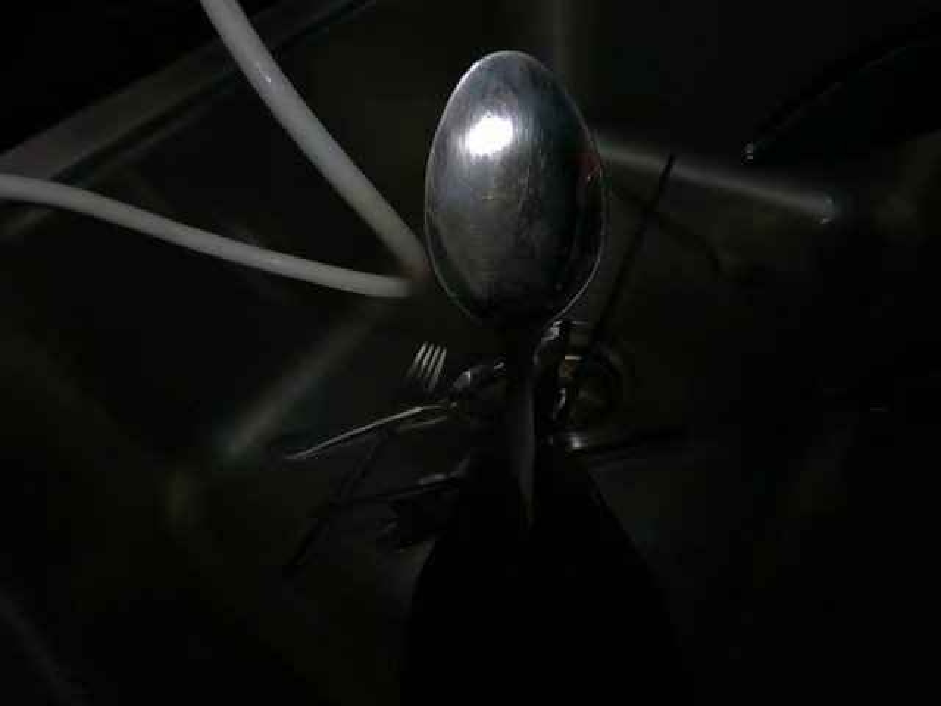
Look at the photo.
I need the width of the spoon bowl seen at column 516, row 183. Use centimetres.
3.7 centimetres
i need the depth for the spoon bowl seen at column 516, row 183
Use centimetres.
11.8 centimetres
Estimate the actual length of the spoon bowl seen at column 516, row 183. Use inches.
2.1 inches
